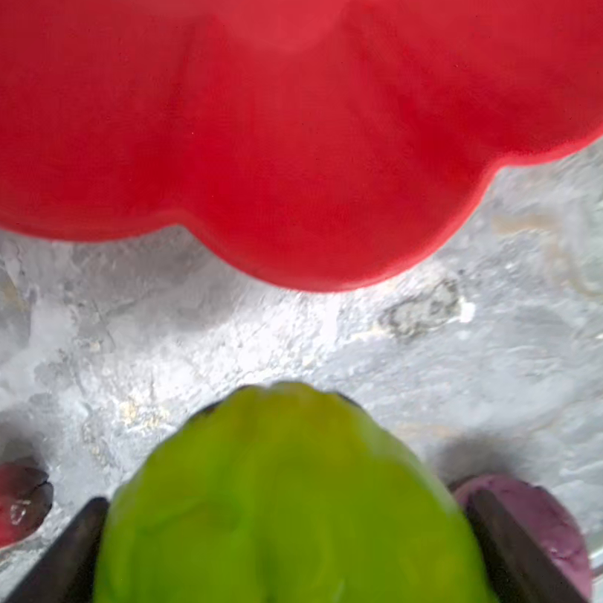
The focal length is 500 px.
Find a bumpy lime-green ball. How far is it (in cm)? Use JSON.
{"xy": [289, 546], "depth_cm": 7.1}
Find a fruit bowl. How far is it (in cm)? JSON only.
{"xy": [235, 7], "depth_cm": 15.7}
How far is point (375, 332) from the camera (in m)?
0.199
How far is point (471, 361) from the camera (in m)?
0.214
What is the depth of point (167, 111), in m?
0.137
